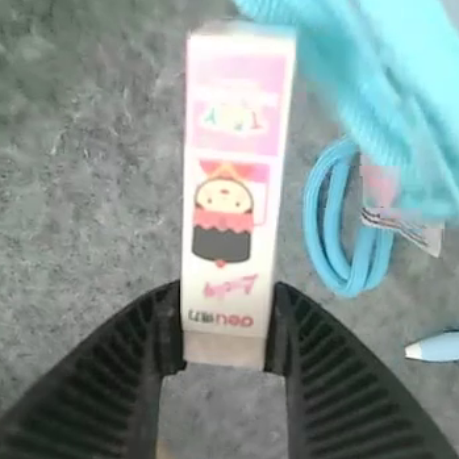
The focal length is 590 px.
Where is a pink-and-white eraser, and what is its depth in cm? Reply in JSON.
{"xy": [241, 63], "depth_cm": 10.3}
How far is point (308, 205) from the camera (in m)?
0.229
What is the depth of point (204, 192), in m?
0.113
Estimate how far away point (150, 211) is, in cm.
22.9
